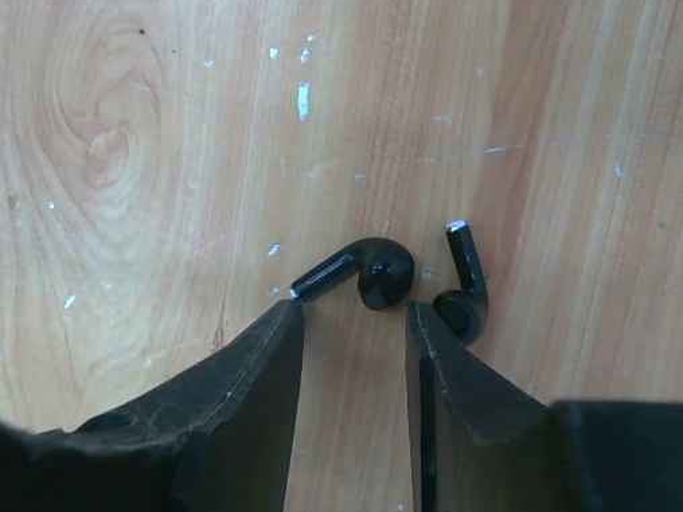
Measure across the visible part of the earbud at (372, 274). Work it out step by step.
Physical size ≈ 2.8 cm
Opposite edges: (304, 274), (413, 274)
Apparent size = 413 - 304 = 109 px
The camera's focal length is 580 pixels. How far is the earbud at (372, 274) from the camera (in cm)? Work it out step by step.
Distance = focal length * physical size / apparent size = 580 * 2.8 / 109 = 14.9 cm
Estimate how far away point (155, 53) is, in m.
0.139
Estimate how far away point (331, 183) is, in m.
0.147
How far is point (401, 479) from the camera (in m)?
0.163
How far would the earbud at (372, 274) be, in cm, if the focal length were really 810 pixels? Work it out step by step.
Distance = focal length * physical size / apparent size = 810 * 2.8 / 109 = 20.8 cm
